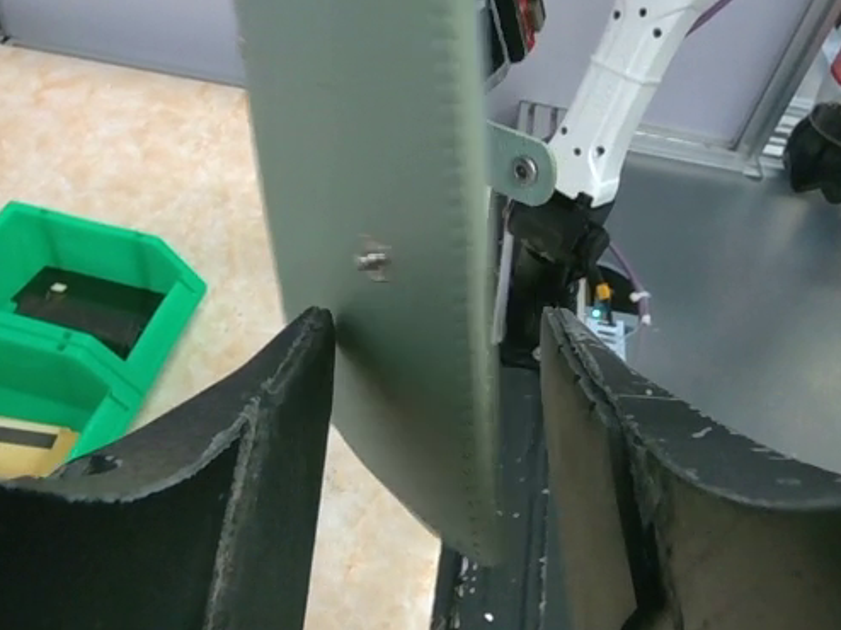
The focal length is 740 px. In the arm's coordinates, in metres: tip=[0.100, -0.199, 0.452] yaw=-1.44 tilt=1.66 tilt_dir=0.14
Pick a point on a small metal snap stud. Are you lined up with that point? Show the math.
Small metal snap stud: at (373, 261)
Where the gripper would land if it went straight down: (437, 327)
Error right in the picture: about -0.013 m
Error up in the picture: about 0.001 m
Picture right, in the arm's axes = (cos(yaw), sin(yaw)) = (cos(-1.44), sin(-1.44)) = (0.130, -0.991)
Picture up, in the arm's axes = (-sin(yaw), cos(yaw)) = (0.991, 0.130)
Move = error right * picture right + error up * picture up = -0.013 * (0.130, -0.991) + 0.001 * (0.991, 0.130) = (-0.001, 0.013) m
New position = tip + move = (0.100, -0.199) + (-0.001, 0.013) = (0.099, -0.186) m
Length of the move = sqrt((-0.001)^2 + 0.013^2) = 0.013 m
Lined up (within 0.02 m)? 0.013 < 0.02, so yes
